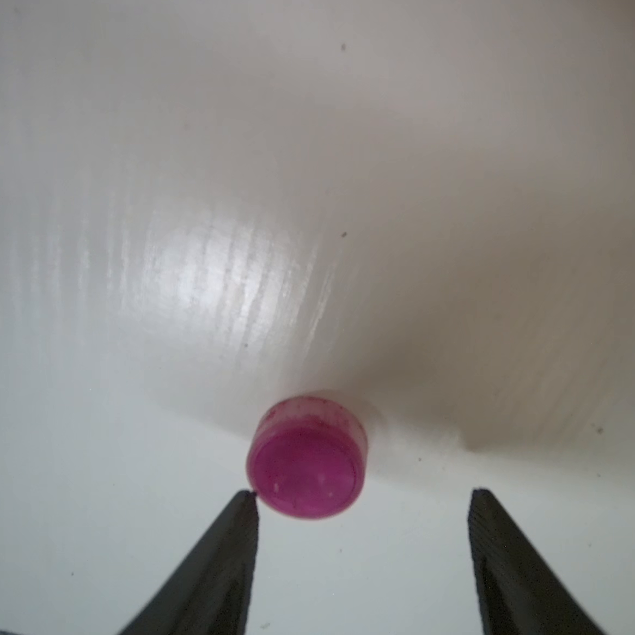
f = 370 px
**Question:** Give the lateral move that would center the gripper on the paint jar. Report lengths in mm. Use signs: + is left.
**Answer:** 13

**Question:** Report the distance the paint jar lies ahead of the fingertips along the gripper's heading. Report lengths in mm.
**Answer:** 7

